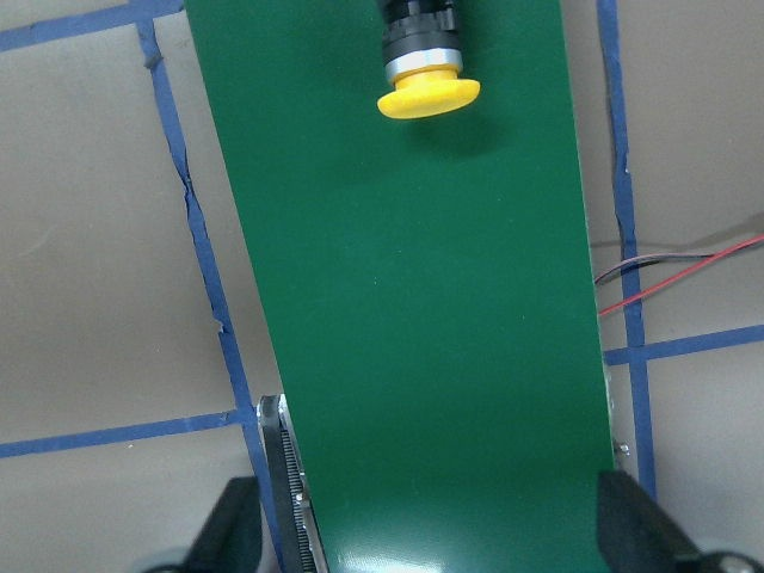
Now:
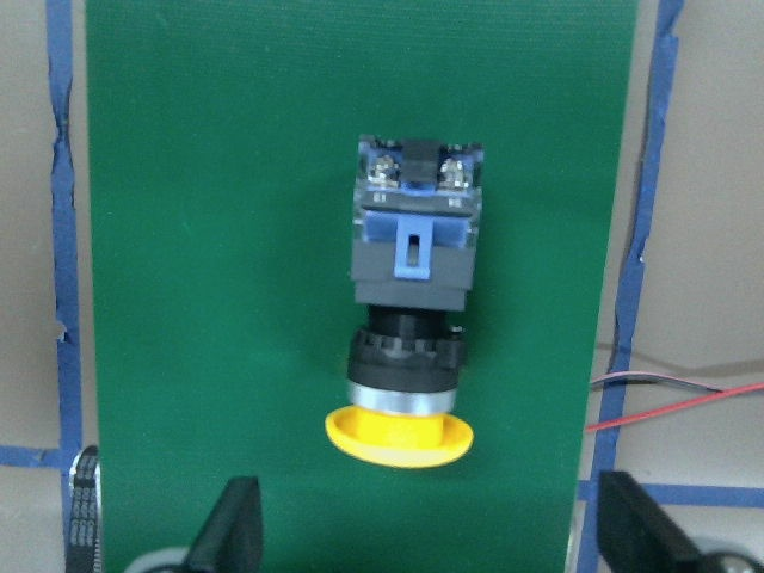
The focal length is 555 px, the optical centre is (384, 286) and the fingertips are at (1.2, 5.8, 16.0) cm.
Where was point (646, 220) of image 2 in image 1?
[623, 140]
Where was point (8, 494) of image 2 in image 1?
[209, 449]
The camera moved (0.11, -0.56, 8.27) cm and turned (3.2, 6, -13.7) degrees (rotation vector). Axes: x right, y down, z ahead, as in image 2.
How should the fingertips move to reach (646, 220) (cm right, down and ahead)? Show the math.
Same point in image 1: (623, 140)
Lens distortion: small
With the camera's turn undone = (623, 140) rotated by (-3.2, -6, 13.7) degrees = (578, 228)
Parallax in x = 578 - 646 = -68 px
Pixels from centre = 578 - 384 = 194 px
Depth = (focal length * move right - pixels from centre * move ahead) / parallax = (555 * 0.11 - 194 * 8.27) / (-68) = (61.05 - 1604.38) / (-68) = -1543.33 / (-68) = 22.7 cm
Right of the camera = (x - centre x) * depth / focal length = (646 - 384) * 22.7 / 555 = 10.7 cm
Down from the camera = (y - centre y) * depth / focal length = (220 - 286) * 22.7 / 555 = -2.7 cm
From the fingertips = (right, down, depth) - fingertips = (10.7, -2.7, 22.7) - (1.2, 5.8, 16.0) = (9.5, -8.5, 6.7) cm
Between the fingers? no
